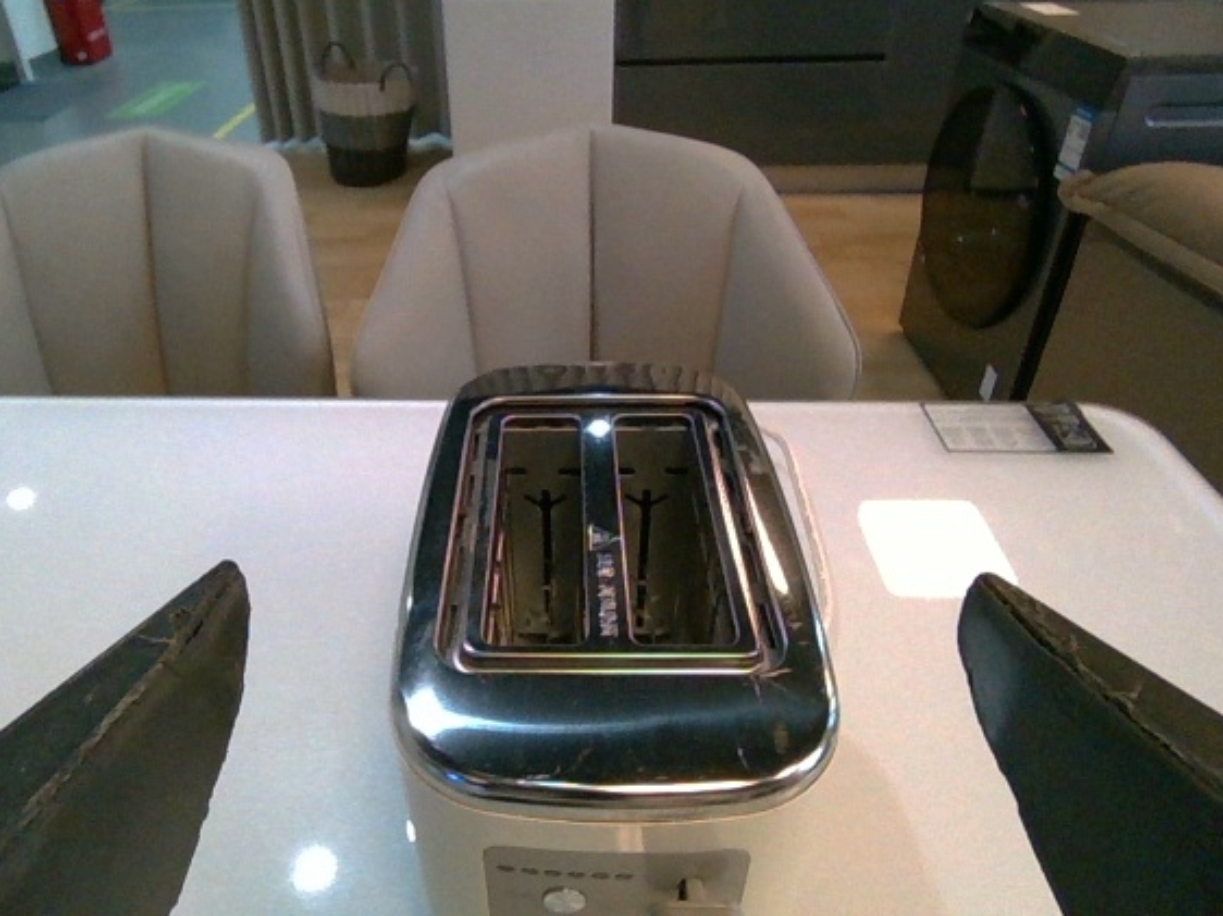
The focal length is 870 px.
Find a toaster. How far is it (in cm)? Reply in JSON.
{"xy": [614, 686], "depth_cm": 28.6}
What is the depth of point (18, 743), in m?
0.070
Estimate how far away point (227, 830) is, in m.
0.445
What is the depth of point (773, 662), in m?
0.293
